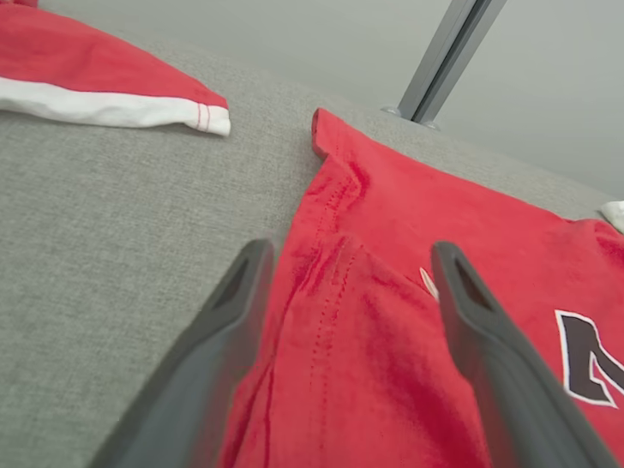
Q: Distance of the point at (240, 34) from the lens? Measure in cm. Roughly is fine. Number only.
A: 58
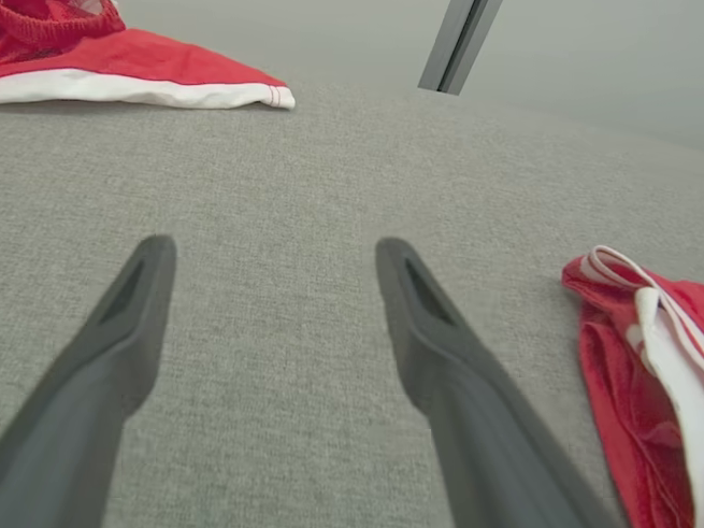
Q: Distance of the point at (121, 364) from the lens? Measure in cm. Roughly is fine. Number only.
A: 8
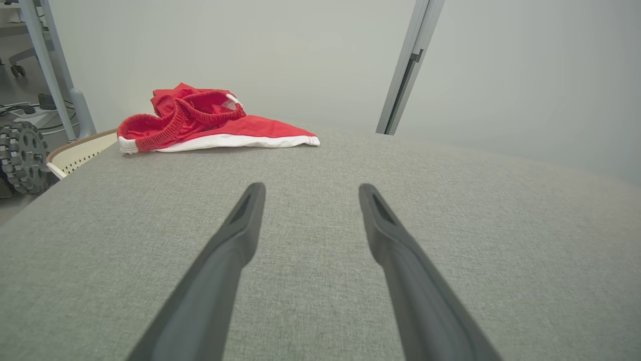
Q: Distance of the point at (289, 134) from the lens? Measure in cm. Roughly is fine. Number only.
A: 38
